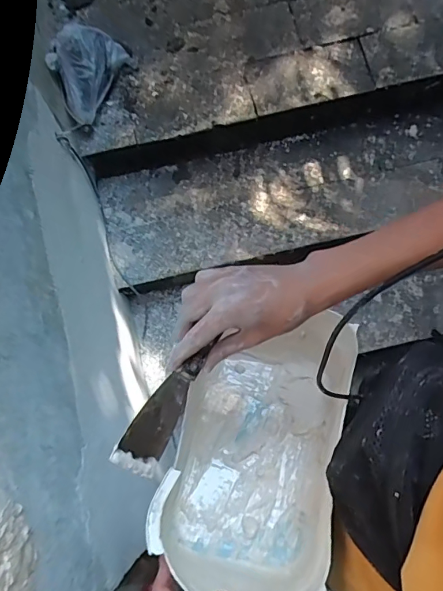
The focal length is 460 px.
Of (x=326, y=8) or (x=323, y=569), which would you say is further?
(x=326, y=8)

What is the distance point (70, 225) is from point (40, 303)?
0.308 metres

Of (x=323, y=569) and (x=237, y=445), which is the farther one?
(x=237, y=445)

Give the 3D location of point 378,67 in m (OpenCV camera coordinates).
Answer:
(0.393, -0.572, 1.159)

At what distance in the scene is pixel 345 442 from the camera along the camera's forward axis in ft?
1.419

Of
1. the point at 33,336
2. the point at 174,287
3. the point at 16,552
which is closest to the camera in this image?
the point at 16,552

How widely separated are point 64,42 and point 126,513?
1.000 m

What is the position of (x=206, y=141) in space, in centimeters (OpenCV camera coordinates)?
(-4.1, -41.1, 123.0)

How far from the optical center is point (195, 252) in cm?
118.3

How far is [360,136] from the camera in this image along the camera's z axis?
1.240 meters

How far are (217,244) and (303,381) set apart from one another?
0.598 meters

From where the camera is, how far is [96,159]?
1178mm

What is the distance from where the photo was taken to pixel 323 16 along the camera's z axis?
1.183m

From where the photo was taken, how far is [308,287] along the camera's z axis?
40.4 cm

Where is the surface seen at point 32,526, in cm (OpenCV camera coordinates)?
(-18.5, 22.5, 45.1)

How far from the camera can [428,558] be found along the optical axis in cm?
30.1

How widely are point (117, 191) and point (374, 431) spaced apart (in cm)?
103.0

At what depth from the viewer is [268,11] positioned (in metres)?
1.217

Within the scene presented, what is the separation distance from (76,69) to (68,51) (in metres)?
0.041

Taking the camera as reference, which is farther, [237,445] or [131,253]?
[131,253]

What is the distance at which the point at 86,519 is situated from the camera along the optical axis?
1.956 feet

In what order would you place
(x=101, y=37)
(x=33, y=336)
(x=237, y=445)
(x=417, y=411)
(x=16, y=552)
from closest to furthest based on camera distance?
1. (x=417, y=411)
2. (x=16, y=552)
3. (x=33, y=336)
4. (x=237, y=445)
5. (x=101, y=37)

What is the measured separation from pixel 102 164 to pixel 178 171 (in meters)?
0.197
